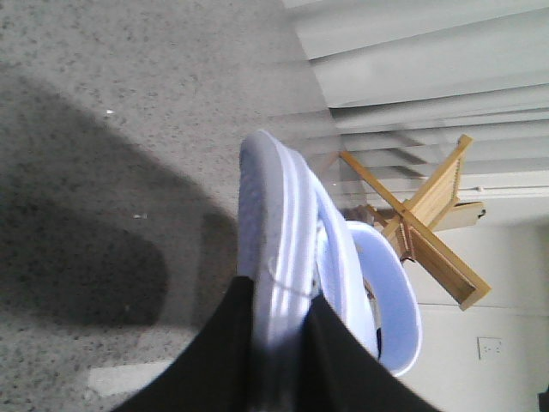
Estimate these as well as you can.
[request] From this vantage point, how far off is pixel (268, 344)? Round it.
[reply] 0.09 m.
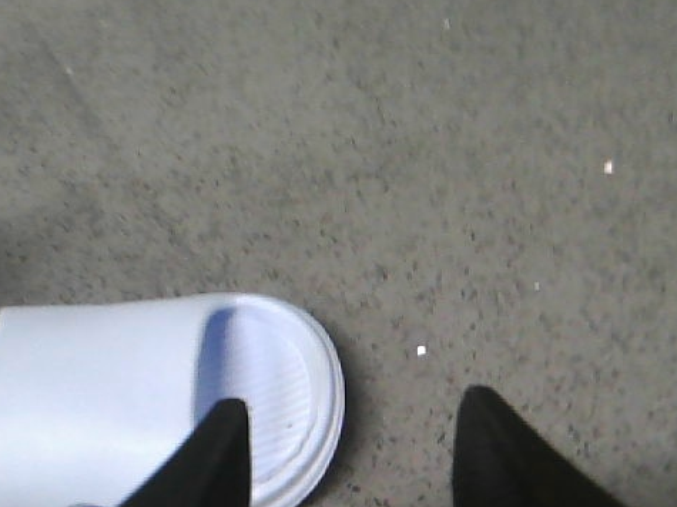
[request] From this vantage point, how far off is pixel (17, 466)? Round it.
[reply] 0.23 m.
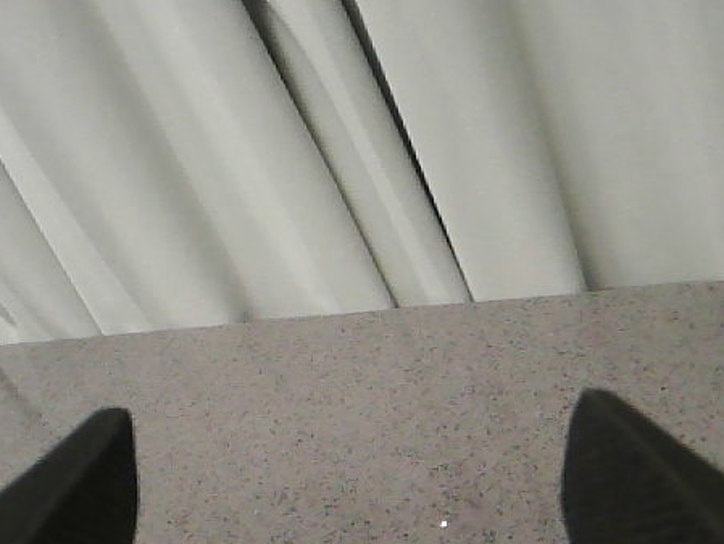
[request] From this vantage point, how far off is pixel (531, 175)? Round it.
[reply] 0.59 m.
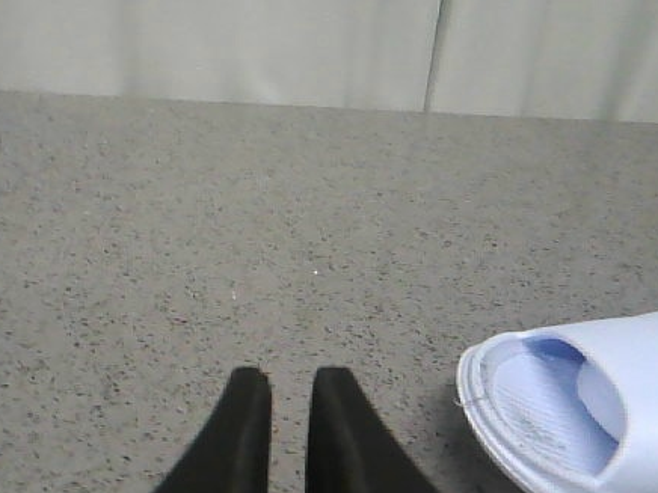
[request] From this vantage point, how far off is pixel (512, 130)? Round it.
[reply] 0.64 m.
